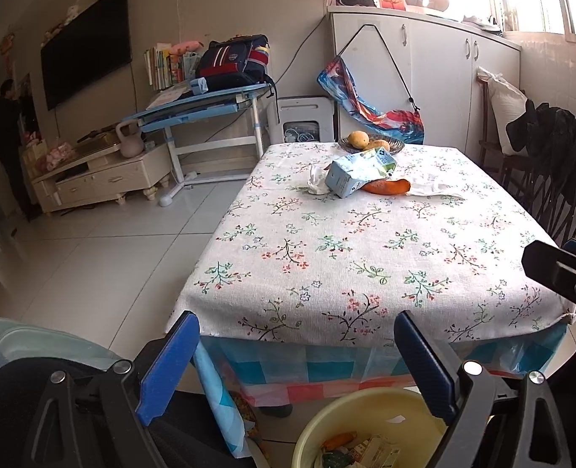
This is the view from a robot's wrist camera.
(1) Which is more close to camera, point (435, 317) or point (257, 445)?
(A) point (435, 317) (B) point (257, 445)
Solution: A
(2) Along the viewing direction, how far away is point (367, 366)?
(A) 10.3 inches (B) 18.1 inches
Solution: A
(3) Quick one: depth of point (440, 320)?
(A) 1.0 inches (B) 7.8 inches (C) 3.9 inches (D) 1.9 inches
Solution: B
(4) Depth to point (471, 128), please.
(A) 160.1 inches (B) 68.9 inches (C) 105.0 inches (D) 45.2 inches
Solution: D
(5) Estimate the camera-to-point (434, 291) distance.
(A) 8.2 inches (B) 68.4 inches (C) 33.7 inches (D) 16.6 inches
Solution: A
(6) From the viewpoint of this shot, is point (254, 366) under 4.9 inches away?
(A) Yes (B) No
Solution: B
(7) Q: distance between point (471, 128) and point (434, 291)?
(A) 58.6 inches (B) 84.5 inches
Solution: A
